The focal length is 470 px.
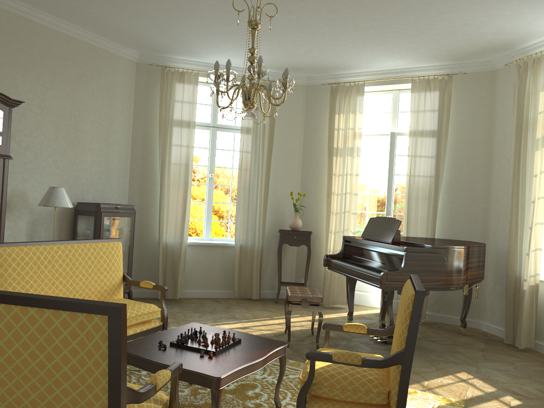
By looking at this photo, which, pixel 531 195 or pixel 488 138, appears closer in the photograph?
pixel 531 195

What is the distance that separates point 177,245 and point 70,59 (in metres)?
2.88

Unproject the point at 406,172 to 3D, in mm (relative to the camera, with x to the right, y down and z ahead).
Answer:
(1997, -471, 7015)

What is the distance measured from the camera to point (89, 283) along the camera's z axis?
4062mm

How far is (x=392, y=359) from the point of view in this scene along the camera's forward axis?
8.13ft

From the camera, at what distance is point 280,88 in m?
3.42

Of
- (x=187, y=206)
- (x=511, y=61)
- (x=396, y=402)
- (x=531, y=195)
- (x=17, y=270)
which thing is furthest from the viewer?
(x=187, y=206)

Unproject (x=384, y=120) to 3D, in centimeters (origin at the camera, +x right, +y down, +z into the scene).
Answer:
(176, -131, 740)

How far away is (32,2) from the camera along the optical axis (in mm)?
5300

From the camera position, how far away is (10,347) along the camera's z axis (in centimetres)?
182

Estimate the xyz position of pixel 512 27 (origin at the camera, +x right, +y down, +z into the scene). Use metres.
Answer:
(2.65, -1.94, 5.19)

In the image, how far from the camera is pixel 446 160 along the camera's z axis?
6.63 metres

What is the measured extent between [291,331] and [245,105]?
3078mm

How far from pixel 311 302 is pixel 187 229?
2753mm

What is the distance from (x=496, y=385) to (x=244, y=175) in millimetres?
4472

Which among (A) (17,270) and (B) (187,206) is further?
(B) (187,206)

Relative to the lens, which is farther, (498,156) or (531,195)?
(498,156)

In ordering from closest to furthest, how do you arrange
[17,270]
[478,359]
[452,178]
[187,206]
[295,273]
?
[17,270]
[478,359]
[452,178]
[187,206]
[295,273]

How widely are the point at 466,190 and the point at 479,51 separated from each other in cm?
182

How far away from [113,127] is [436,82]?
15.0 feet

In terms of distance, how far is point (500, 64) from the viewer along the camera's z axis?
245 inches

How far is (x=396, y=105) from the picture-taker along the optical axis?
23.9ft

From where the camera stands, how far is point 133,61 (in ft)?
22.8
